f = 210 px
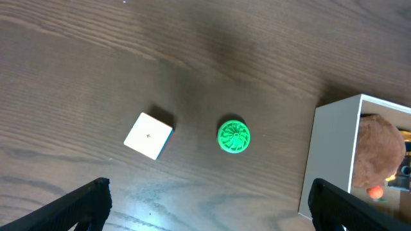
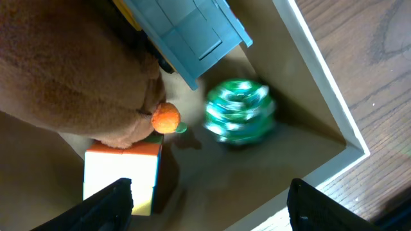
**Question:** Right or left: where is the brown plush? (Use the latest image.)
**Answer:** left

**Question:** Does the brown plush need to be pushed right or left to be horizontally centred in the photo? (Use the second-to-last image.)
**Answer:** left

